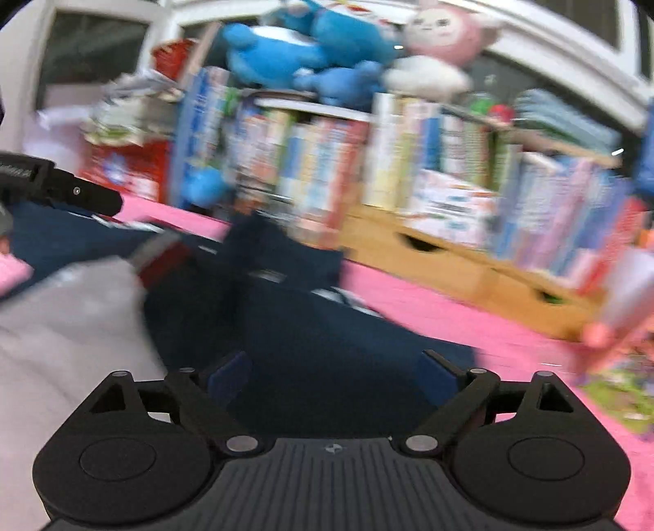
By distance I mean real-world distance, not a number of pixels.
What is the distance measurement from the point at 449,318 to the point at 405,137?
0.993ft

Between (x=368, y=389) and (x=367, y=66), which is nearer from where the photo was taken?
(x=368, y=389)

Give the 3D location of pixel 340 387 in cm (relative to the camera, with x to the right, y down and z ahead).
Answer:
(0.6, 8.5, 24.2)

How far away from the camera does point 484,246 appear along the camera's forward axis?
439mm

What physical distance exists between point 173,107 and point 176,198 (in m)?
0.193

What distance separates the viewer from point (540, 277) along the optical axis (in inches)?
17.05

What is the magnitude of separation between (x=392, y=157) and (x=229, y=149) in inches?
11.60

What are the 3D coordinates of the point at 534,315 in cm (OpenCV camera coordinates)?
(32.9, 5.3, 42.8)

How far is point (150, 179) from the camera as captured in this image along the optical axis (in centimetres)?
52.9

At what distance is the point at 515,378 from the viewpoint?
12.59 inches

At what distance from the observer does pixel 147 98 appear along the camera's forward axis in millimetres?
428

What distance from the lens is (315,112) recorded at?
1.481 ft

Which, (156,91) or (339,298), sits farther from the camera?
(156,91)

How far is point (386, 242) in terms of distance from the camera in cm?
47.2

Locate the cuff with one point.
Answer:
[160, 257]

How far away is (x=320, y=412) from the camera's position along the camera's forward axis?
21.6 centimetres

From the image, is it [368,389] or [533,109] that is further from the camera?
[533,109]

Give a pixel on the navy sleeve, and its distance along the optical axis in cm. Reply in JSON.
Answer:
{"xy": [327, 326], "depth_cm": 30.7}

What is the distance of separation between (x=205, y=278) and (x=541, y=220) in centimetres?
48.4
